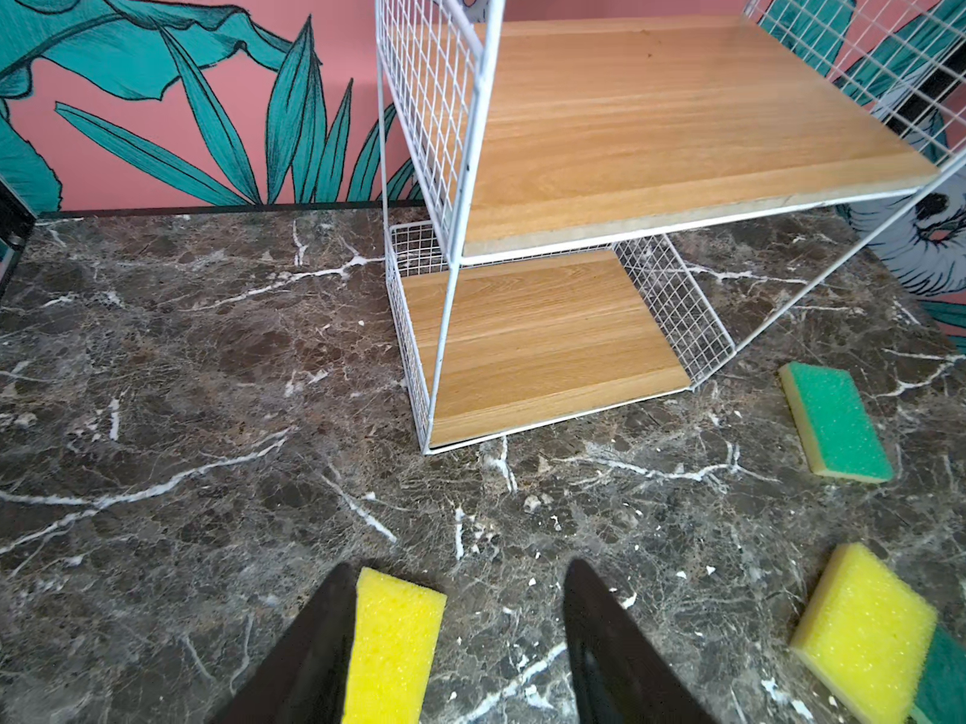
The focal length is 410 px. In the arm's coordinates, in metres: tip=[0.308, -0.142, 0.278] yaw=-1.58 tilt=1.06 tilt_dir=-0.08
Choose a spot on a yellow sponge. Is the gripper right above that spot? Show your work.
Yellow sponge: pixel (390, 652)
Spot straight below the gripper: (411, 625)
Gap right in the image ≈ -0.014 m
Gap up in the image ≈ -0.015 m
Image right, in the arm's axes = (cos(yaw), sin(yaw)) = (cos(-1.58), sin(-1.58)) = (-0.009, -1.000)
Image up, in the arm's axes = (-sin(yaw), cos(yaw)) = (1.000, -0.009)
Move = gap right × image right + gap up × image up = -0.014 × (-0.009, -1.000) + (-0.015) × (1.000, -0.009) = (-0.015, 0.014) m
New position = tip + move = (0.308, -0.142) + (-0.015, 0.014) = (0.293, -0.128) m
Distance to move = √((-0.015)² + 0.014²) = 0.021 m
Lined up (within 0.02 m)? 0.021 ≥ 0.02, so no
